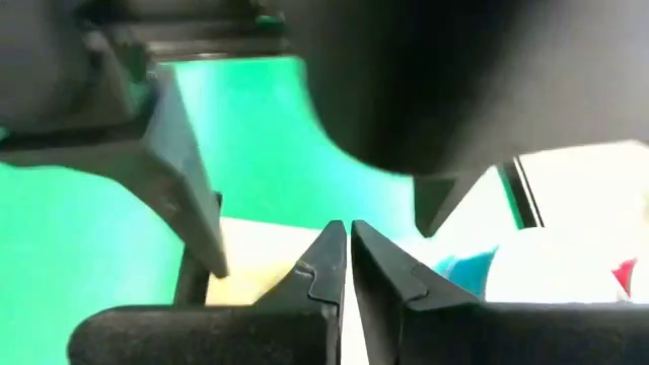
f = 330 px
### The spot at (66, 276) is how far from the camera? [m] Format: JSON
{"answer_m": 0.254}

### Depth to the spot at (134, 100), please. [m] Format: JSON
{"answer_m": 0.079}

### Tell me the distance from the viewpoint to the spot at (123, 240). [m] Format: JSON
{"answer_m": 0.276}

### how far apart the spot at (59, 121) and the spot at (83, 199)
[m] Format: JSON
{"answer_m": 0.258}

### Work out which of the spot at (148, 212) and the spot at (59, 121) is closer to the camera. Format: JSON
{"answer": "spot at (59, 121)"}

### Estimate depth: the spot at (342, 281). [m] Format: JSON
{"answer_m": 0.067}

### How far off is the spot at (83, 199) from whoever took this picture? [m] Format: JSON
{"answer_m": 0.277}

